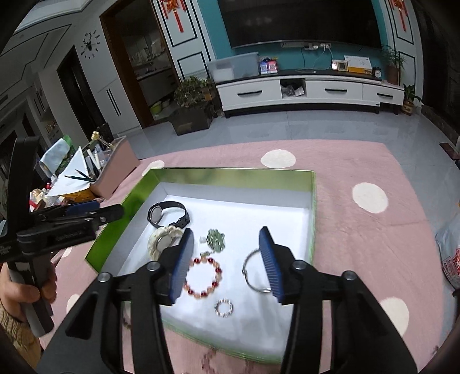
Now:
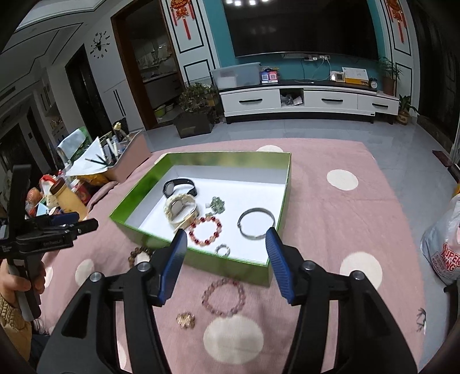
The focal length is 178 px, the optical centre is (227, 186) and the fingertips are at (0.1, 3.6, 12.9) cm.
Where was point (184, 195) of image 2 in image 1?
[171, 229]
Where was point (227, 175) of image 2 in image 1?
[228, 195]
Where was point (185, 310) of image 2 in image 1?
[184, 371]
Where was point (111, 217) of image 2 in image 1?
[87, 260]
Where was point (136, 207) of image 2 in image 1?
[117, 241]
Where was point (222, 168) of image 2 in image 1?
[220, 188]
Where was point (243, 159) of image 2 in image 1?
[247, 178]
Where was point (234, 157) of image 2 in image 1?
[235, 175]
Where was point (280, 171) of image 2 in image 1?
[299, 193]
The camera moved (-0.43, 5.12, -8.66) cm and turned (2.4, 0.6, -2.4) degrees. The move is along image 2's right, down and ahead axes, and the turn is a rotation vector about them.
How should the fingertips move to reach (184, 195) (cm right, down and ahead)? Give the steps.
Match in image 1: (171, 229)
Lens distortion: small
With the camera's turn undone = (171, 229) rotated by (-2.4, -0.6, 2.4) degrees = (166, 235)
Shift in y = 235 - 195 = 40 px
Pixels from centre = 235 - 186 = 49 px
Depth = (focal length * move down - pixels from centre * move ahead) / shift = (178 * 5.12 - 49 * (-8.66)) / 40 = (911.36 - (-424.34)) / 40 = 1335.7 / 40 = 33.4 cm
Right of the camera ~ -8.3 cm
Down from the camera ~ 1.7 cm
From the fingertips = (right, down, depth) - fingertips = (-8.3, 1.7, 33.4) - (0.1, 3.6, 12.9) = (-8.4, -1.9, 20.5) cm
Between the fingers? no
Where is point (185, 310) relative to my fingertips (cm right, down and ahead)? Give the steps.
Match in image 1: (184, 371)
Lens distortion: too large to triangulate
Estimated depth ~ 19.2 cm
Right of the camera ~ -5.6 cm
Down from the camera ~ 16.7 cm
From the fingertips = (right, down, depth) - fingertips = (-5.6, 16.7, 19.2) - (0.1, 3.6, 12.9) = (-5.7, 13.1, 6.3) cm
Between the fingers? no
